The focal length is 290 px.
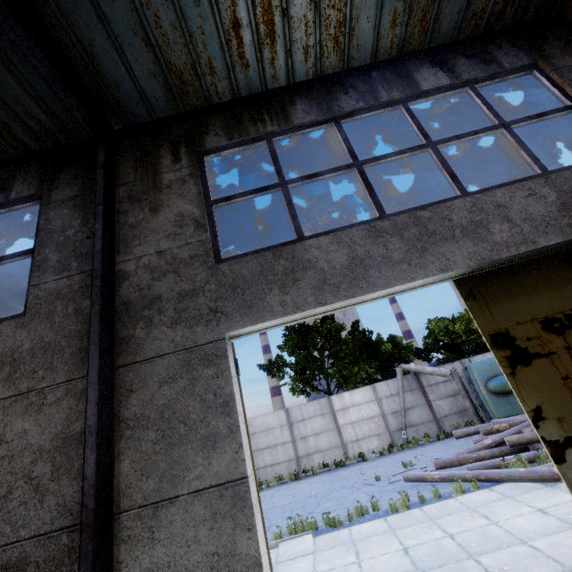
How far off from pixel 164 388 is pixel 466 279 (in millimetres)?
3637

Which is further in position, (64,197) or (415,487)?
(415,487)

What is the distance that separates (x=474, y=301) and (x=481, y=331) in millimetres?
347

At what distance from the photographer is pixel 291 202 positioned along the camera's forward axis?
393 cm

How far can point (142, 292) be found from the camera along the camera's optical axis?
3.51m

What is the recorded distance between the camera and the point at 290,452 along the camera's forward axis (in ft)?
57.0

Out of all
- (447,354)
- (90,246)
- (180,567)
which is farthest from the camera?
(447,354)

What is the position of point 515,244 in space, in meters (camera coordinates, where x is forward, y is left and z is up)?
(3.29, -2.63, 0.48)

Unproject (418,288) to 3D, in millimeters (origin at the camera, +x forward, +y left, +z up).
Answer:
(3367, -1563, -26)

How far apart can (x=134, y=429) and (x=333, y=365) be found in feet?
62.4

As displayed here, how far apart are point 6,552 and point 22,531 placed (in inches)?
7.1

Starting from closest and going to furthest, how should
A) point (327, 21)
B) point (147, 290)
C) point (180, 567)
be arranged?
point (180, 567)
point (147, 290)
point (327, 21)

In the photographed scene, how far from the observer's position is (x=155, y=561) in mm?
2432

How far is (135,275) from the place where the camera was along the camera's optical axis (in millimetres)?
3615

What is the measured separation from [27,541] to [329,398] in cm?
1745

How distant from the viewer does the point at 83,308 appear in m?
3.50

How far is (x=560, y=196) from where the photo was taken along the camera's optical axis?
11.4 ft

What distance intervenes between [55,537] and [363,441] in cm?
1764

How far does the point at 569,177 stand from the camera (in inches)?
141

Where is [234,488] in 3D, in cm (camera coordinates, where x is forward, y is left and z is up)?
(259, 47, -183)

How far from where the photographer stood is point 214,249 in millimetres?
3734

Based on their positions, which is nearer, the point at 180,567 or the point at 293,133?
the point at 180,567

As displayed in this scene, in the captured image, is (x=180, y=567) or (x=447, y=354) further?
(x=447, y=354)
